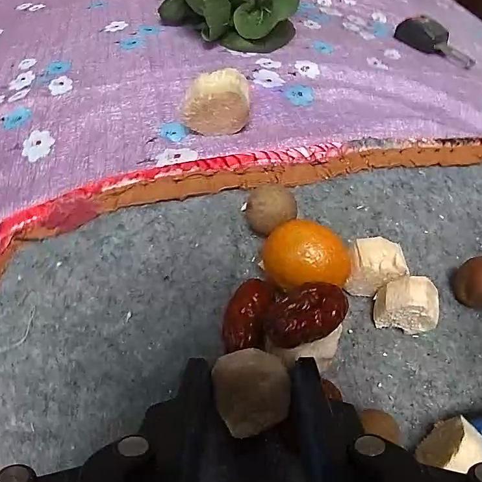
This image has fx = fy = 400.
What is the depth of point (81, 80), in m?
0.26
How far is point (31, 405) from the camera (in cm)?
12.6
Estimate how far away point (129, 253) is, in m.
0.17
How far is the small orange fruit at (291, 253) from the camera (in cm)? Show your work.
Real size: about 3.2 cm
Opposite edges: (262, 255), (347, 251)
Size in the image = sqrt((347 - 262)^2 + (255 - 251)^2) = 85 px
Depth = focal length * real size / size in the image = 400 * 3.2 / 85 = 15.1 cm
